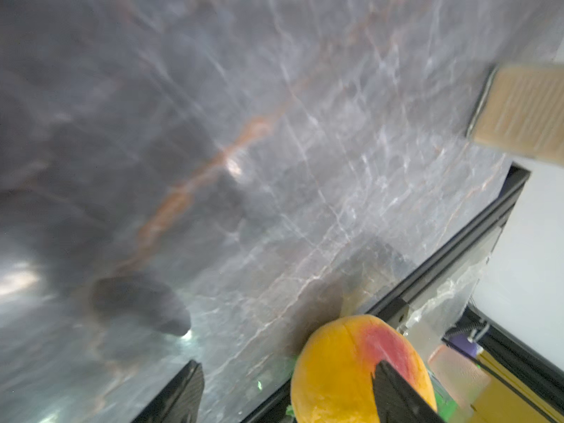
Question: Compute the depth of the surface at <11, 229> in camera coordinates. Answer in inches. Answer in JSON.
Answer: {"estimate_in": 2.3}

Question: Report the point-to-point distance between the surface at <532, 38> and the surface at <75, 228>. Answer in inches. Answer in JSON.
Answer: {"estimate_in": 9.7}

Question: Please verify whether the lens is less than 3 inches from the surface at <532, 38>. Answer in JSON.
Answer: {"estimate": false}

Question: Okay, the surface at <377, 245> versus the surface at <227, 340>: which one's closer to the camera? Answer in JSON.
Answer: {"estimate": "surface at <227, 340>"}

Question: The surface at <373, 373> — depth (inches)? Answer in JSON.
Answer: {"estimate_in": 4.8}

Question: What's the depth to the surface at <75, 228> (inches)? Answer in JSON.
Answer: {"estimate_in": 2.5}

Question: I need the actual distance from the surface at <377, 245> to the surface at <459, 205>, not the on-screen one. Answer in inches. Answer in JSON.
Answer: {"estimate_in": 4.0}

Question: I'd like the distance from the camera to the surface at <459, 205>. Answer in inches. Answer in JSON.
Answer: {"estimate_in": 7.8}

